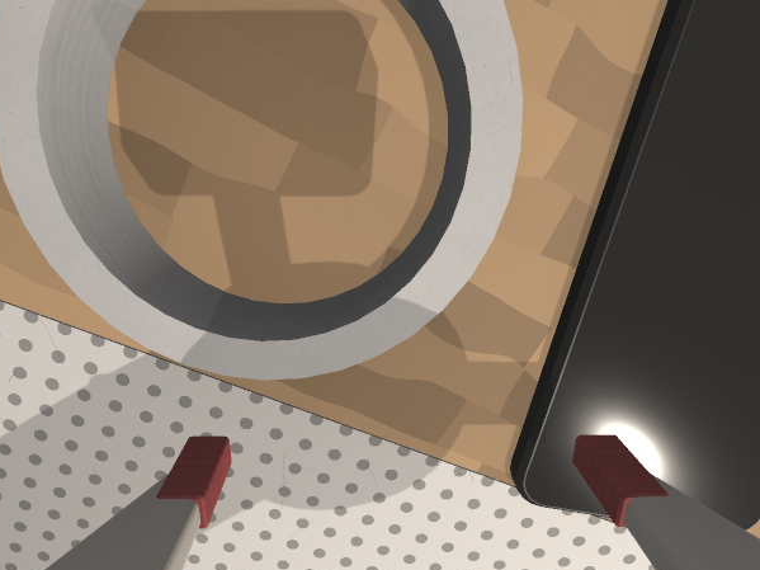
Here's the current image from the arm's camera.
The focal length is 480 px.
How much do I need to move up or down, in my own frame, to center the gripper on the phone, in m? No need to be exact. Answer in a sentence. Measured in the wrist cam image, the phone's vertical distance from the end effector's aim line is 0.03m up.
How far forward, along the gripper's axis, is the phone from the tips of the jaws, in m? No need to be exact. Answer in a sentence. The remaining forward travel before the fingers are even with the phone is 0.02m.
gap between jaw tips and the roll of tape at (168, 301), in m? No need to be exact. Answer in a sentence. From the fingertips, the distance to the roll of tape comes to 0.06m.
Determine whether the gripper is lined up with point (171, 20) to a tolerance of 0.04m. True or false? False.
